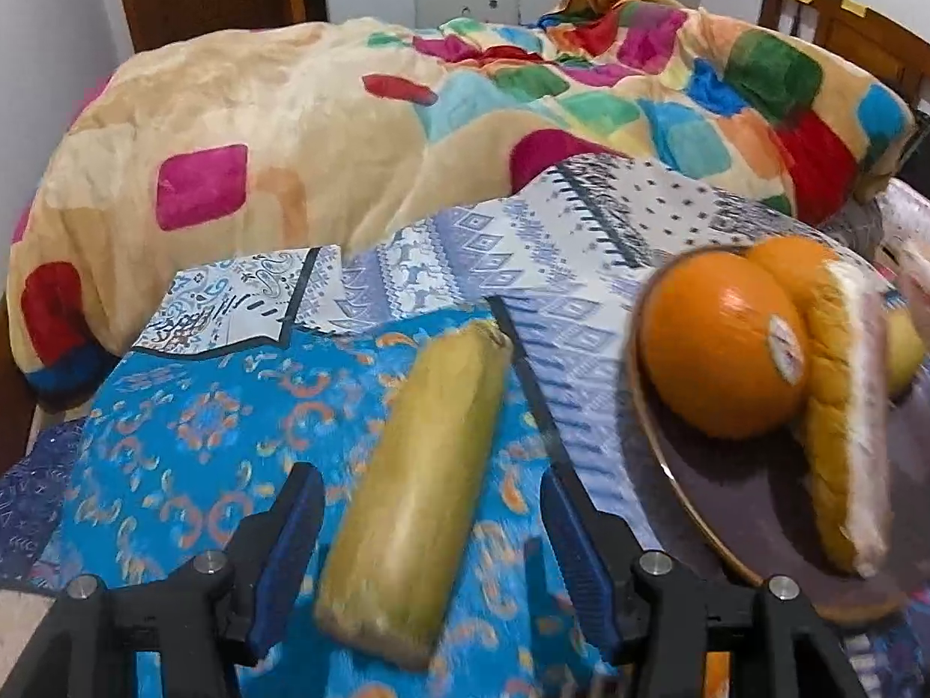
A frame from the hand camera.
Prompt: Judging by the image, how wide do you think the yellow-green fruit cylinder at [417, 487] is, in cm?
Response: Something like 3.6 centimeters.

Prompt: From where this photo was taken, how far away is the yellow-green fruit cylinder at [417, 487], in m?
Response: About 0.123 meters from the camera.

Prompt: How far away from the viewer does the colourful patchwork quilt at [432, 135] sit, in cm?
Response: Roughly 37.8 centimeters from the viewpoint.

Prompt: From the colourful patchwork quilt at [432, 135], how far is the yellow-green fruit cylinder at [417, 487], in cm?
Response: Roughly 34.4 centimeters in a straight line.

